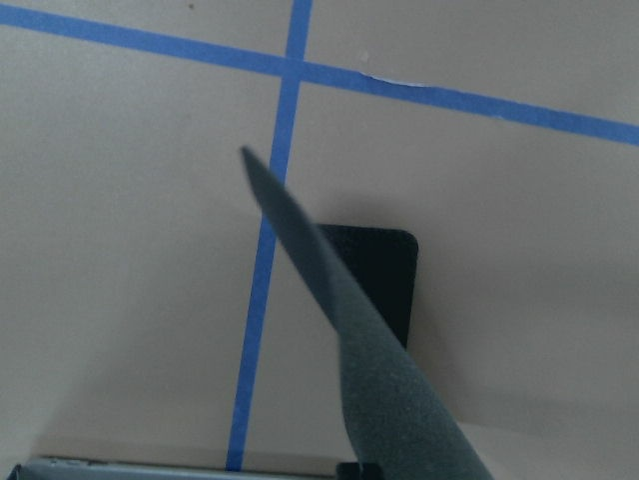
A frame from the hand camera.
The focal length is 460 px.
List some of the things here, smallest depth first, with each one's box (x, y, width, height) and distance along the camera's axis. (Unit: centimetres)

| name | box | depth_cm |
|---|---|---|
| blue tape | [0, 0, 639, 146] | 24.0 |
| blue tape | [226, 0, 86, 471] | 24.6 |

